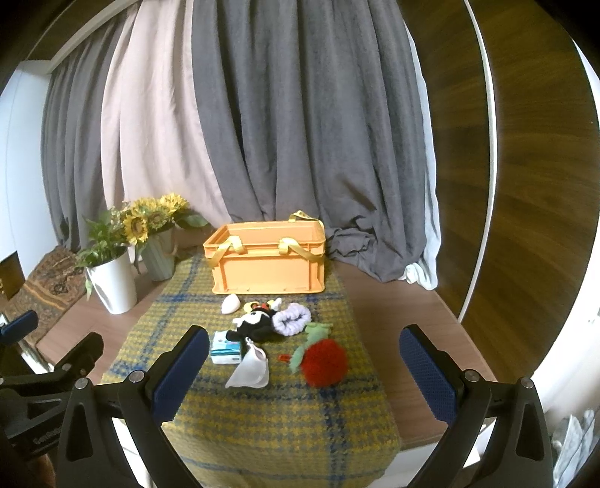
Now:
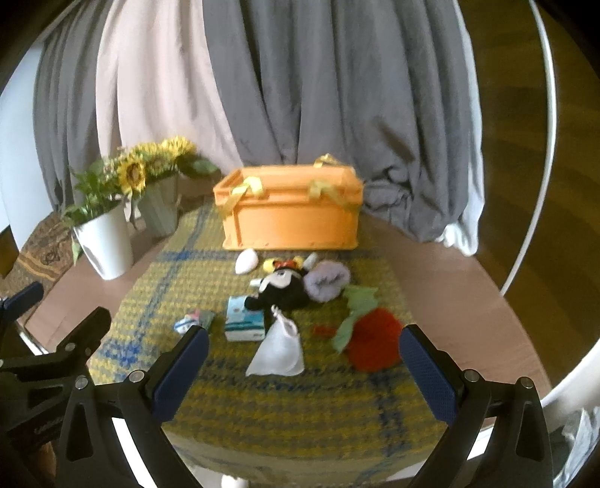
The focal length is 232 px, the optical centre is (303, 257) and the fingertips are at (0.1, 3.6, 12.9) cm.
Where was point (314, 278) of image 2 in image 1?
[280, 317]
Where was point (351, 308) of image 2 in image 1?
[308, 340]
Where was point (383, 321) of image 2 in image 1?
[327, 348]
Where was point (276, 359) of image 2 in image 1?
[248, 375]
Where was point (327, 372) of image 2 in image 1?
[286, 387]
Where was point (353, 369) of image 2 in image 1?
[307, 385]
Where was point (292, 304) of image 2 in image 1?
[262, 337]
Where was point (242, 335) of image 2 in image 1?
[224, 358]
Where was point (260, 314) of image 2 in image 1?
[238, 343]
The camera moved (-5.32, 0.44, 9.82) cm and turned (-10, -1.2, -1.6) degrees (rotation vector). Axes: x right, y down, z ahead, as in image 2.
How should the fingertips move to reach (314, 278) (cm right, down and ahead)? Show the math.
In image 1: (280, 317)
Lens distortion: small
Corrected for the turn = (280, 317) rotated by (10, 1.2, 1.6) degrees = (284, 275)
Parallax in x = 284 - 314 = -30 px
Pixels from centre = 284 - 303 = -19 px
Depth = (focal length × move right - pixels from centre × move ahead) / parallax = (232 × (-5.32) - (-19) × 9.82) / (-30) = (-1234.24 - (-186.58)) / (-30) = -1047.66 / (-30) = 34.9 cm
Right of the camera = (x - centre x) × depth / focal length = (314 - 303) × 34.9 / 232 = 1.7 cm
Down from the camera = (y - centre y) × depth / focal length = (278 - 257) × 34.9 / 232 = 3.2 cm
From the fingertips = (right, down, depth) - fingertips = (1.7, 3.2, 34.9) - (0.1, 3.6, 12.9) = (1.6, -0.4, 22.0) cm
Between the fingers? no
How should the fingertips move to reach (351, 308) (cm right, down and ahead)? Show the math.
In image 1: (308, 340)
Lens distortion: small
Corrected for the turn = (308, 340) rotated by (10, 1.2, 1.6) degrees = (311, 297)
Parallax in x = 311 - 351 = -40 px
Pixels from centre = 311 - 303 = 8 px
Depth = (focal length × move right - pixels from centre × move ahead) / parallax = (232 × (-5.32) - 8 × 9.82) / (-40) = (-1234.24 - 78.56) / (-40) = -1312.8 / (-40) = 32.8 cm
Right of the camera ≈ 7.0 cm
Down from the camera ≈ 7.3 cm
From the fingertips = (right, down, depth) - fingertips = (7.0, 7.3, 32.8) - (0.1, 3.6, 12.9) = (6.9, 3.7, 19.9) cm
Between the fingers? no
